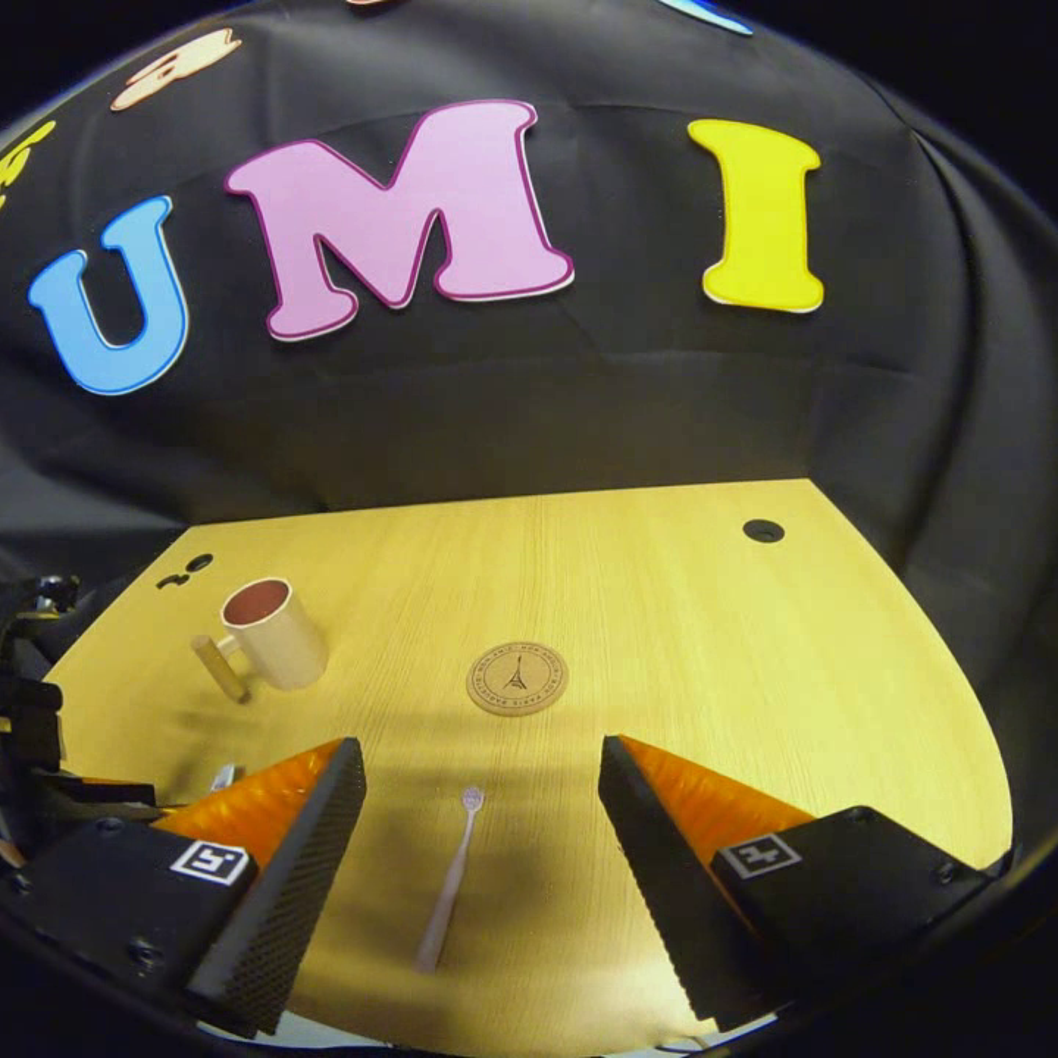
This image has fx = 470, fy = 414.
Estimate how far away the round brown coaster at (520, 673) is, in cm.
42.7
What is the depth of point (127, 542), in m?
0.762
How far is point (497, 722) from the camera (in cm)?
36.9
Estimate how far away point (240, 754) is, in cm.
36.5
